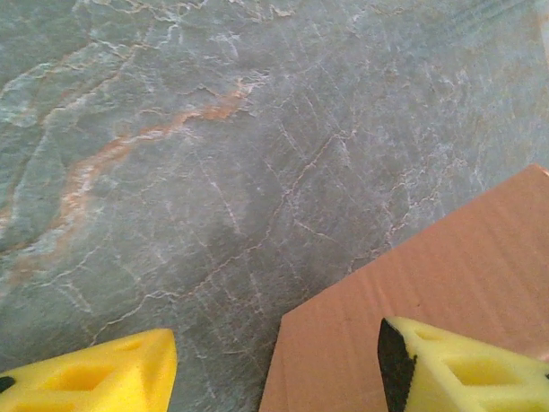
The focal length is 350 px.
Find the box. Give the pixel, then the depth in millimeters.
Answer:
(438,286), 99 millimeters

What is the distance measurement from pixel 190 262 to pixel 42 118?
6.1cm

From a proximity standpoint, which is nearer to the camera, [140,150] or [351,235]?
[140,150]

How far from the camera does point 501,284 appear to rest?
0.087m

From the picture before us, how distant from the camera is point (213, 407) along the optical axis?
0.119 meters

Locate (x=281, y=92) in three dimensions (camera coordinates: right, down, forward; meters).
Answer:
(0.003, -0.051, 0.159)

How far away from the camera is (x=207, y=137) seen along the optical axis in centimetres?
13.1

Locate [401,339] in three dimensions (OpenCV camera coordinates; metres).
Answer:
(0.027, 0.028, 0.074)

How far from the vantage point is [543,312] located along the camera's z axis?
7.9 cm

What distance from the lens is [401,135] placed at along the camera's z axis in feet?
0.727

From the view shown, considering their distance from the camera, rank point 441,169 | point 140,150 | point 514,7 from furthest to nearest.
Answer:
point 514,7 > point 441,169 > point 140,150

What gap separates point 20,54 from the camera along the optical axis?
9.6 cm

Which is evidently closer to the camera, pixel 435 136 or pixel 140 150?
pixel 140 150

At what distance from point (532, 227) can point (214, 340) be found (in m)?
0.102

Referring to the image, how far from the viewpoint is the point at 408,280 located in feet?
0.356

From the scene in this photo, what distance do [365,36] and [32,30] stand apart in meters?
0.174

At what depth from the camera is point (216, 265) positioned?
12.7 cm
